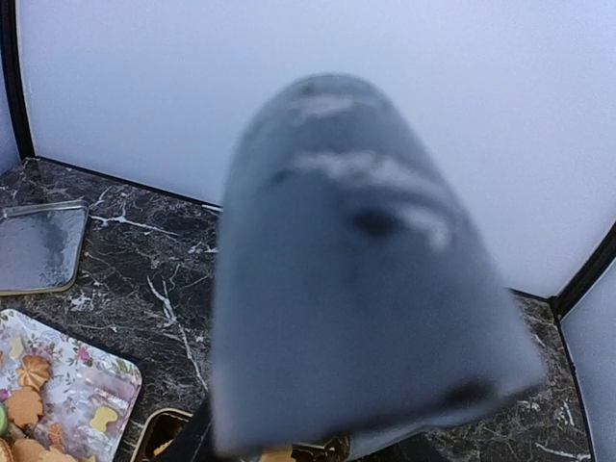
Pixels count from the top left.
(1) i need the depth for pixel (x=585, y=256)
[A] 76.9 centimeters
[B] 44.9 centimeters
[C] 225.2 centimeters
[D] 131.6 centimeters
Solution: [B]
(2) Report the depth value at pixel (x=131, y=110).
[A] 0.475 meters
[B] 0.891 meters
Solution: [A]
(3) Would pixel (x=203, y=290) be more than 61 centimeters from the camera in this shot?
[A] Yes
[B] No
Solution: [B]
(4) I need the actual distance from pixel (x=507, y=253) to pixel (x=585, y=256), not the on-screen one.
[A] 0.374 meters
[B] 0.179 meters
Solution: [B]
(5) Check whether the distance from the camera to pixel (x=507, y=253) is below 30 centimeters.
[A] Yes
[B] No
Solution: [B]
